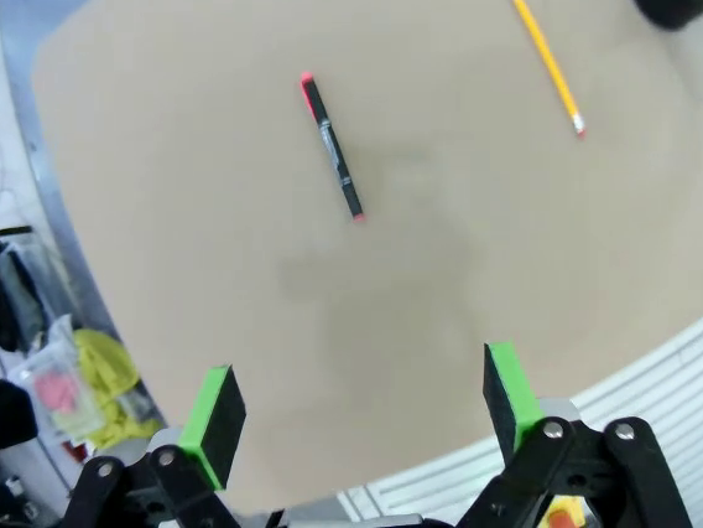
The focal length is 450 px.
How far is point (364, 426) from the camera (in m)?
0.416
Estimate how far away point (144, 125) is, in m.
0.408
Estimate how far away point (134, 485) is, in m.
0.089
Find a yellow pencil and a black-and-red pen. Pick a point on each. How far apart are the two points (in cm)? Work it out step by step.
Yellow pencil: pixel (543, 46), depth ≈ 35.7 cm
Black-and-red pen: pixel (329, 148), depth ≈ 38.1 cm
Offset across the image ≈ 21.6 cm
Depth offset = 38.1 − 35.7 = 2.4 cm
Straight-line distance = √(offset across the image² + depth offset²) = √(21.6² + 2.4²) = 21.7 cm
